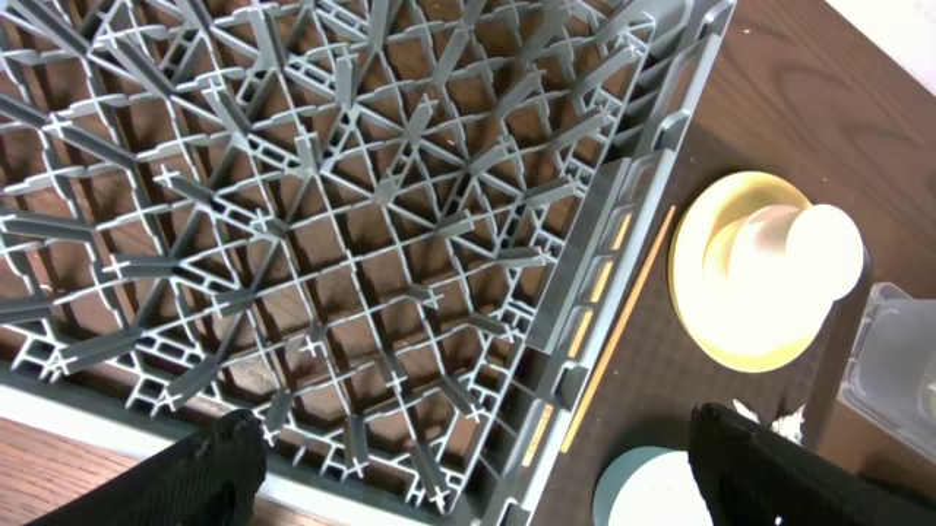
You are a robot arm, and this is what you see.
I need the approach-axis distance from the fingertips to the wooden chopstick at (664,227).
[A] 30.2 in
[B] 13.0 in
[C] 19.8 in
B
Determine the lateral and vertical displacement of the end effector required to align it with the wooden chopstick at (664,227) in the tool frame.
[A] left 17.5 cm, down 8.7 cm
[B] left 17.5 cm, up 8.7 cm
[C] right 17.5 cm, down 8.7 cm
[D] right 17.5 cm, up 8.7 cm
C
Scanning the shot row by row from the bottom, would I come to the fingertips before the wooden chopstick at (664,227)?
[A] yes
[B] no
A
